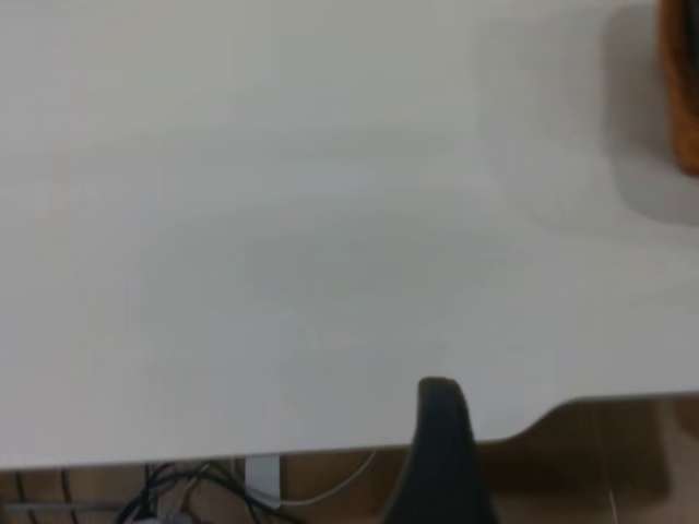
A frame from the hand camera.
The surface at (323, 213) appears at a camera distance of 512 mm.
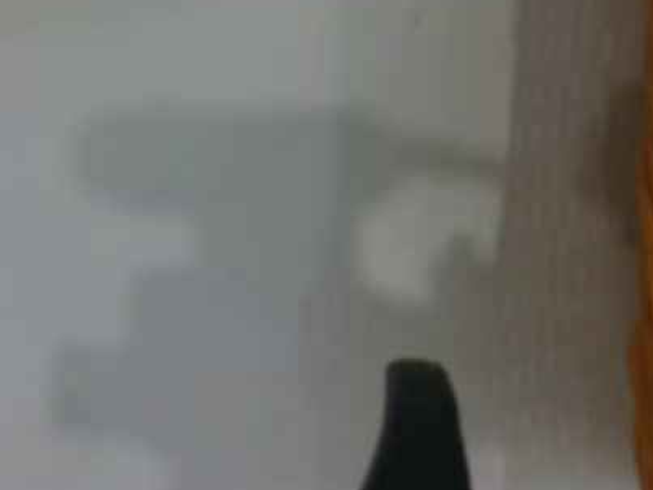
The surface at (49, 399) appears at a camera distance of 309 mm.
